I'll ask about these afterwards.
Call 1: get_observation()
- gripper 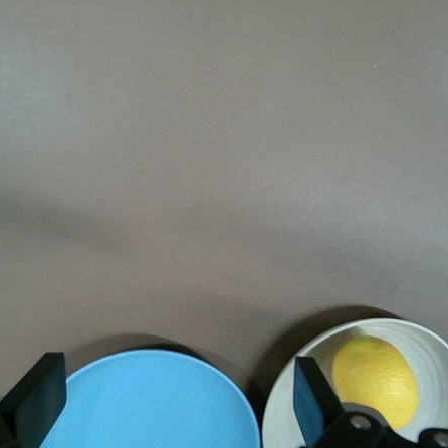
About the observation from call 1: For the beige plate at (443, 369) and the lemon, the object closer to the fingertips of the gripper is the lemon.
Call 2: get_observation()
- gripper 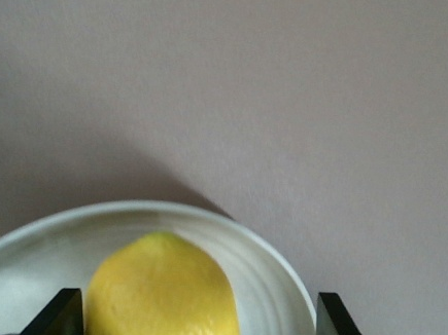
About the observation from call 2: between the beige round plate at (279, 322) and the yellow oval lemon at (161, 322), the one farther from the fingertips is the beige round plate.
